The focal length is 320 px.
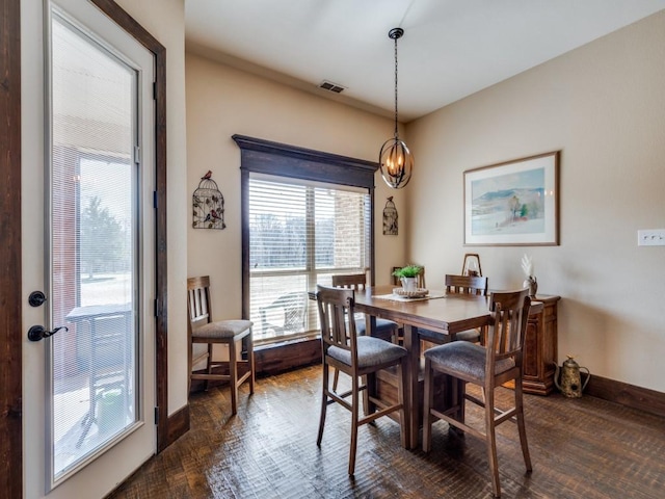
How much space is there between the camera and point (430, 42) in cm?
281

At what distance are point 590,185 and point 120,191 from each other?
3652 millimetres

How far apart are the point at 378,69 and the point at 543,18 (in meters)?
1.40

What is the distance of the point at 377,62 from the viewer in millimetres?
3145

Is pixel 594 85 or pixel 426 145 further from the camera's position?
pixel 426 145

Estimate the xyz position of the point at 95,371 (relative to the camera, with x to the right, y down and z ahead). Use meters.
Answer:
(-1.21, 0.62, 1.62)

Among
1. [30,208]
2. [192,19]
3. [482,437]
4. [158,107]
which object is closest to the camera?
[30,208]

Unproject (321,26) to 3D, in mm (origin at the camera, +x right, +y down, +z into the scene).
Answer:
(-89, -1825, 2619)

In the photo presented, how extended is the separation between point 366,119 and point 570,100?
2177 millimetres

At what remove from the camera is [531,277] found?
305 centimetres

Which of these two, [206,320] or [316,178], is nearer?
[206,320]

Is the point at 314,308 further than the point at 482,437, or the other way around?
the point at 314,308

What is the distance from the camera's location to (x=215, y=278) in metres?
3.07

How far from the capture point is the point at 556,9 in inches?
95.0

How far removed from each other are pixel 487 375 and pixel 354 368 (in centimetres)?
71

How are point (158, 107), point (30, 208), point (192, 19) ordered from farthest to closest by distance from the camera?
1. point (192, 19)
2. point (158, 107)
3. point (30, 208)

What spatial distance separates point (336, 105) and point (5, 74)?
3202mm

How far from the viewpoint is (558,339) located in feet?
9.98

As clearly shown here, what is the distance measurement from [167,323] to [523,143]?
3635 mm

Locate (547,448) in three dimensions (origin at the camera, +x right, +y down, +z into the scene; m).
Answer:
(1.37, 1.27, 2.05)

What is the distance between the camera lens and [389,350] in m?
2.04

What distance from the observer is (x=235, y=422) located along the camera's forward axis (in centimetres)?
238

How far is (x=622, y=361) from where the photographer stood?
2.67 meters
